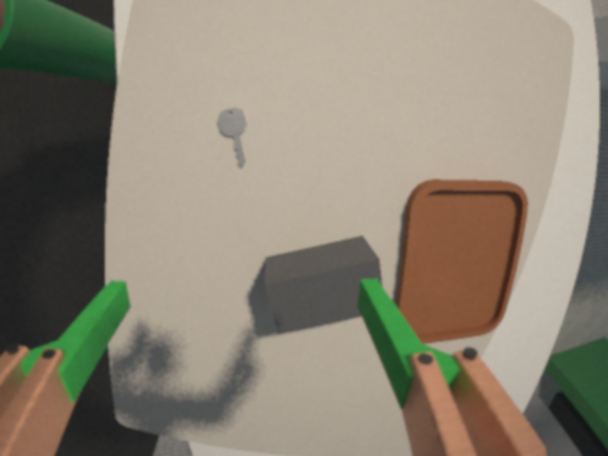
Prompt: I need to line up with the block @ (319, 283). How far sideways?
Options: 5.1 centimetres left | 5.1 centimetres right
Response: 5.1 centimetres right

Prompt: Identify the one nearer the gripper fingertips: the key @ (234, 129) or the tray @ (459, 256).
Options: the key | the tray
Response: the key

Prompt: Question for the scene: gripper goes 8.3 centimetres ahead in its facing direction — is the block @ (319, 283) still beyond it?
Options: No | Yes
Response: Yes

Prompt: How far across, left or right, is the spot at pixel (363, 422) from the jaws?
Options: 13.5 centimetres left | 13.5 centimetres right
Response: 13.5 centimetres right

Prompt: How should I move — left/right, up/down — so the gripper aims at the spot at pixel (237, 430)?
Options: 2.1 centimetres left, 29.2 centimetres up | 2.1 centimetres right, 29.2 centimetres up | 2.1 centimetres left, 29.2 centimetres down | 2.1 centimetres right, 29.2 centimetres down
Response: 2.1 centimetres left, 29.2 centimetres down

